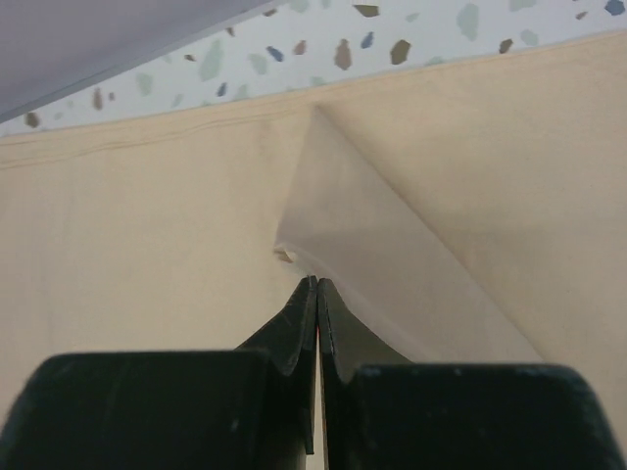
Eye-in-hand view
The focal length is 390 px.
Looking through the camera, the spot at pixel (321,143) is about 275 millimeters away.
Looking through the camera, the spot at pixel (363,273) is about 246 millimeters away.
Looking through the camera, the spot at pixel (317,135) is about 275 millimeters away.
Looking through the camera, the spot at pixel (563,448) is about 29 millimeters away.
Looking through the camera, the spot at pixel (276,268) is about 296 millimeters away.
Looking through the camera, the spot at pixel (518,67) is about 229 millimeters away.
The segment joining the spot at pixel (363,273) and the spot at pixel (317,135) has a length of 105 millimeters.
